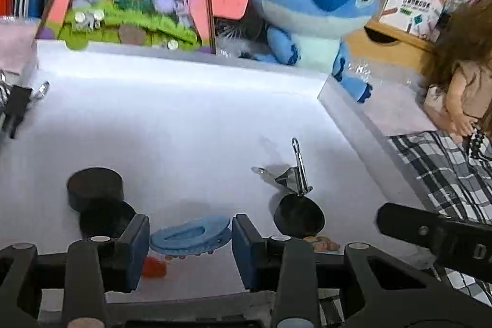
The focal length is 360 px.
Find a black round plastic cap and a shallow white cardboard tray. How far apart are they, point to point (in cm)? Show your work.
Black round plastic cap: at (89, 183), depth ≈ 20.1 cm
Shallow white cardboard tray: at (185, 125), depth ≈ 28.2 cm
Gap in the image plane ≈ 6.5 cm
Depth gap = 28.2 - 20.1 = 8.1 cm
Total distance = √(gap in the image plane² + depth gap²) = √(6.5² + 8.1²) = 10.4 cm
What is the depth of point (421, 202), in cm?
24.1
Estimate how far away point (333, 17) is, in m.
0.324
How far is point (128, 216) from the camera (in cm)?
19.7
